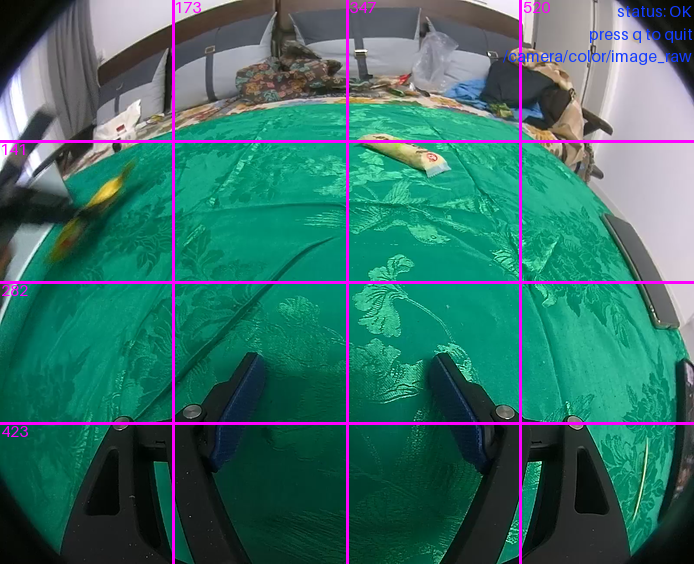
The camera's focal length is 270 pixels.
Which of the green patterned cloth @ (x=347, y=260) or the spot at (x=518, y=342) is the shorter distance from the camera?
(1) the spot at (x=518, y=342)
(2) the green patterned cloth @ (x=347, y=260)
1
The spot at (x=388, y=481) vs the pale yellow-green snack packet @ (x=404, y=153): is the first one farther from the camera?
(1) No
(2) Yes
1
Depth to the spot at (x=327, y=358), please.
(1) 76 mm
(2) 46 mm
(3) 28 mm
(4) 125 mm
4
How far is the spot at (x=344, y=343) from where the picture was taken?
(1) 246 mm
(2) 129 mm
2
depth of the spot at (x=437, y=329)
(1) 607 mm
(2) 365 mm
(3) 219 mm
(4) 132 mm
4
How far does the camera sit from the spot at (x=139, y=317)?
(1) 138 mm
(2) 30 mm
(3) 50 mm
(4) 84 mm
1
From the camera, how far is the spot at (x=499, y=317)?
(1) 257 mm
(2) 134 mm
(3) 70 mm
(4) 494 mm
2
